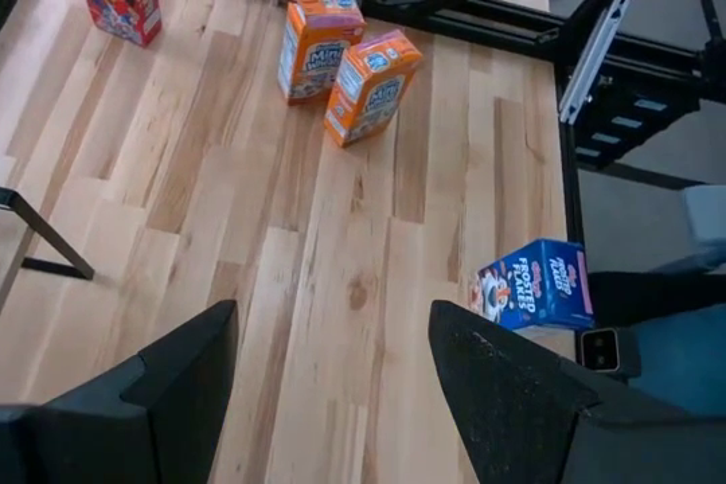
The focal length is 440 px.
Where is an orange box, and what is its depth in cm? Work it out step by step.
Location: (382, 61)
Edge pixels: (339, 145), (396, 29)
Span in pixels = √((396 - 339)² + (145 - 29)²) = 129 px
Physical span ≈ 13.7 cm
Depth = focal length · physical span / span in pixels = 440 · 13.7 / 129 = 46.7 cm
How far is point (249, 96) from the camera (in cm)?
53.9
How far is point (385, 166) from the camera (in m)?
0.531
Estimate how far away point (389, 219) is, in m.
0.506
